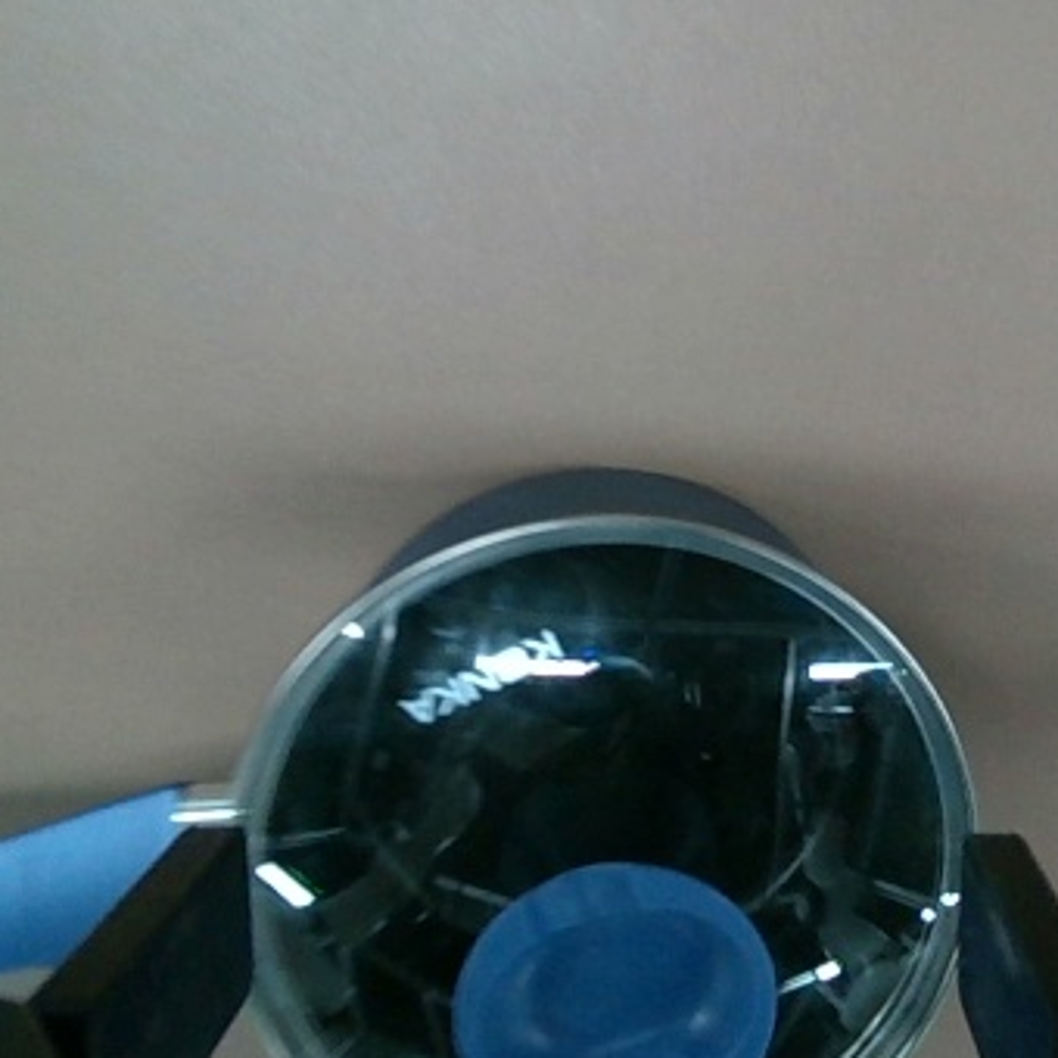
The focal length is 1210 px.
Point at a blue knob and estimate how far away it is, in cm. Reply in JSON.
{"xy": [617, 1009], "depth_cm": 23.6}
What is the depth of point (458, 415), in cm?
34.9
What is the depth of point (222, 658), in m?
0.353
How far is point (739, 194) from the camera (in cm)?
34.7
